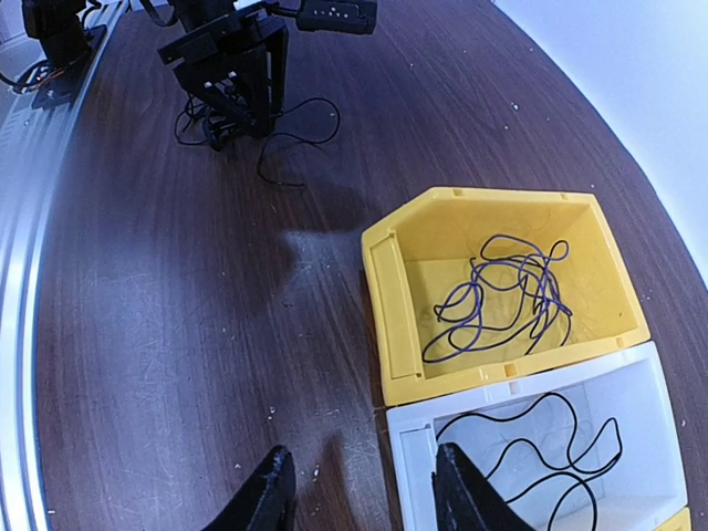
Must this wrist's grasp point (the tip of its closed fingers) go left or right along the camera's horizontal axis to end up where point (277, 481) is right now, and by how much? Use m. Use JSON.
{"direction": "left", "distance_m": 0.020}

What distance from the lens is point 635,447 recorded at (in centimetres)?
19.0

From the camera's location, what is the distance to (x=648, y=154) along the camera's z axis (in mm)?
419

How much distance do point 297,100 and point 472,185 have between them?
19.9 centimetres

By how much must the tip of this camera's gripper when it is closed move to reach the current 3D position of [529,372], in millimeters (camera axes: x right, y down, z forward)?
(88, 3, 86)

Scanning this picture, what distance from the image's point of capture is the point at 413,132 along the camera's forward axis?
0.362 meters

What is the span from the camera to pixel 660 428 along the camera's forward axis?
0.564ft

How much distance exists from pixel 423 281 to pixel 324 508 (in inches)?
6.91

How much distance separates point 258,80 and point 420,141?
180mm

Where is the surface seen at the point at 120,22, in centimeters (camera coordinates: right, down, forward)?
(-38.3, -38.5, 43.0)

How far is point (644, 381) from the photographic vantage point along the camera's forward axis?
0.627 ft

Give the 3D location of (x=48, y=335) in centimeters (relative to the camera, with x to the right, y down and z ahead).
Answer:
(-24.0, 5.6, 21.7)

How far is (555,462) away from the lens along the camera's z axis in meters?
0.224

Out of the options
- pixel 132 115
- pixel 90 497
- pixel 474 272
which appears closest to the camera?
pixel 90 497

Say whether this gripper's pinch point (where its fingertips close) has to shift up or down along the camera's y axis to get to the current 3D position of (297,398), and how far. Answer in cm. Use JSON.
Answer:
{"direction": "down", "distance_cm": 3.3}

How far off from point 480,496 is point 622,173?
0.491 metres

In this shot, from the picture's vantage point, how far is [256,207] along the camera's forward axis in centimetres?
29.5

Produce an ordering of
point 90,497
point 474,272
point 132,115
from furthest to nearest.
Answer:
point 132,115
point 474,272
point 90,497

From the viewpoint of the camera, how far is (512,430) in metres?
0.234

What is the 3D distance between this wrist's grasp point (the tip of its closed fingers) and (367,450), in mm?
144

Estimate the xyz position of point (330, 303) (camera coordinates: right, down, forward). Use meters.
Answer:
(-0.021, 0.029, 0.265)

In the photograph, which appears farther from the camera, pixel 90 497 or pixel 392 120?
pixel 392 120

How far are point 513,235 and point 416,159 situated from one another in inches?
4.93

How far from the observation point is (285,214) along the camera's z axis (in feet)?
0.971

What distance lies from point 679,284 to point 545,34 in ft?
1.635

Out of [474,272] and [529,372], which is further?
[474,272]

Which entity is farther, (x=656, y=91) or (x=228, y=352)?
(x=656, y=91)
